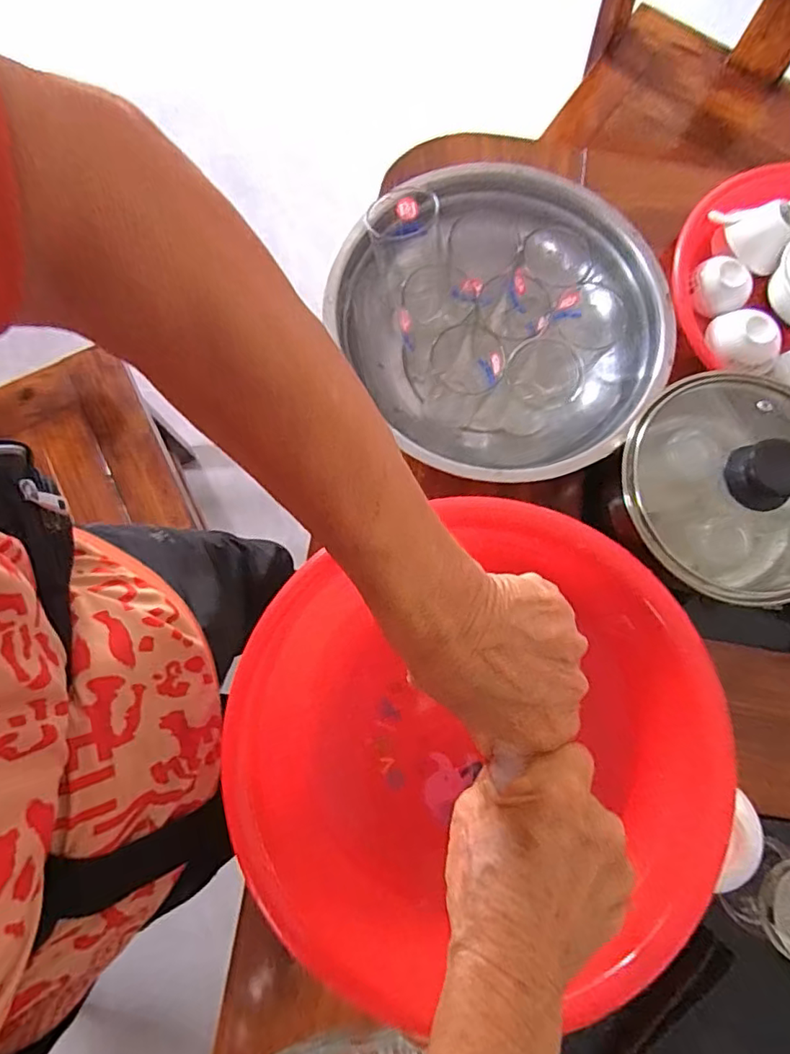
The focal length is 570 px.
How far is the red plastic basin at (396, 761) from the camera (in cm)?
38.4
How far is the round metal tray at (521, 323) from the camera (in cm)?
46.5
